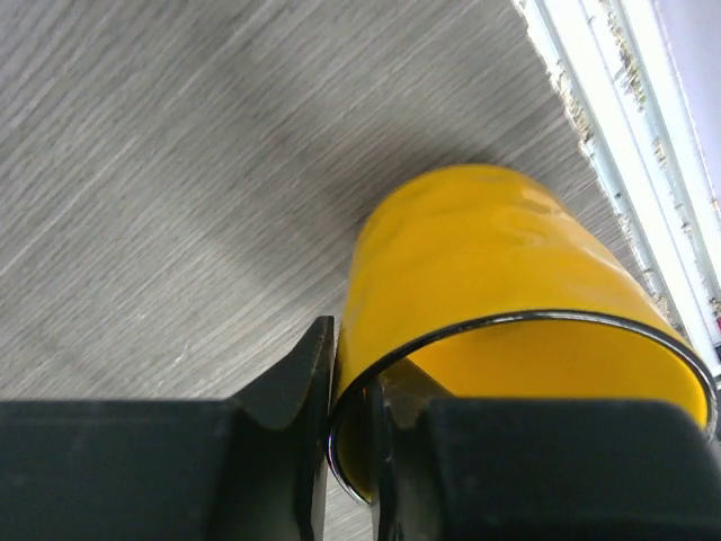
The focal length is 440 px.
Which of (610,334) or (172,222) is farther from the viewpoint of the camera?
(172,222)

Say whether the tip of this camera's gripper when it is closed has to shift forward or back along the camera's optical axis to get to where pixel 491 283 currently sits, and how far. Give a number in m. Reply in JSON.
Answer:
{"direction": "back", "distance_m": 0.051}

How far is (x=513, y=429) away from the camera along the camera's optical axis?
0.108 feet

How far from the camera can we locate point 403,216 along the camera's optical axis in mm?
138

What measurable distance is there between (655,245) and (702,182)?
0.153 ft

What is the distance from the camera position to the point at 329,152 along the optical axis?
0.153 metres

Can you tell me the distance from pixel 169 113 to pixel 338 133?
55mm

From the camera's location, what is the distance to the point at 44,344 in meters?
0.179

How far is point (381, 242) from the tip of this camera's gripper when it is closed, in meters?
0.033

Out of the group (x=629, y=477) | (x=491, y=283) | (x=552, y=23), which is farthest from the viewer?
(x=552, y=23)

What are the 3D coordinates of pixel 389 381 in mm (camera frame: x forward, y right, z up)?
(91, 7, -22)

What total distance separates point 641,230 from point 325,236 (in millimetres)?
146

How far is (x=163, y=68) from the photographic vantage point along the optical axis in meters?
0.133

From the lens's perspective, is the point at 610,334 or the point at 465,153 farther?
the point at 465,153

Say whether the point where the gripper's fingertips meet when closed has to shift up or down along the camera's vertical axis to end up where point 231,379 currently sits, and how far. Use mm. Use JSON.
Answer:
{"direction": "down", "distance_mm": 29}

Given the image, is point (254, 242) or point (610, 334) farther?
point (254, 242)

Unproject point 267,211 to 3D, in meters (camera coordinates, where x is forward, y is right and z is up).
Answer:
(0.161, -0.032, 0.023)

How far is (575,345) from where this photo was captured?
14.4 cm

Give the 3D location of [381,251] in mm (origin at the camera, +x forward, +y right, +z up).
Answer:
(130, 8, 7)

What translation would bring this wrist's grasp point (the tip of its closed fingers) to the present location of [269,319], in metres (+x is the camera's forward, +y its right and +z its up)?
(0.037, -0.033, -0.001)

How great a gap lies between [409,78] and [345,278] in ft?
0.256

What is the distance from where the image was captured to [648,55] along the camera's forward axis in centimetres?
18.8

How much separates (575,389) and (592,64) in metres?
0.125

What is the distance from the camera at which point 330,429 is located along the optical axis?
0.107m

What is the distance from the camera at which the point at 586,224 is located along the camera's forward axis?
18.2 cm

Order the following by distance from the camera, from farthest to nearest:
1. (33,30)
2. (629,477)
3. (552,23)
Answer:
(552,23) → (33,30) → (629,477)

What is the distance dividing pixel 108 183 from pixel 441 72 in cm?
11.7
